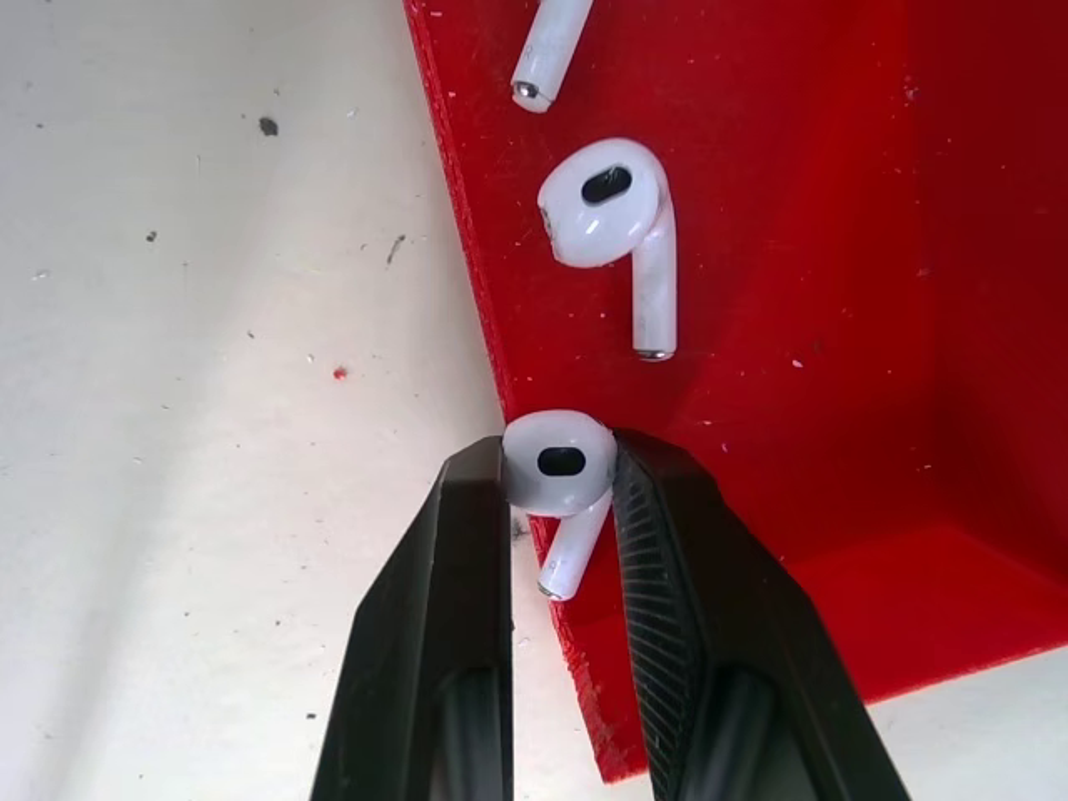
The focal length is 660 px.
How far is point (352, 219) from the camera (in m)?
0.113
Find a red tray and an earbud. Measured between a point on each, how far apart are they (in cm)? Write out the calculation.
Red tray: pixel (898, 276), depth ≈ 12.2 cm
Earbud: pixel (606, 199), depth ≈ 9.8 cm
Difference across the image ≈ 5.8 cm
Depth difference = 12.2 - 9.8 = 2.4 cm
Distance = √(difference across the image² + depth difference²) = √(5.8² + 2.4²) = 6.3 cm
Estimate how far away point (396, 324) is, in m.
0.117
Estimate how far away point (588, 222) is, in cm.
9.9
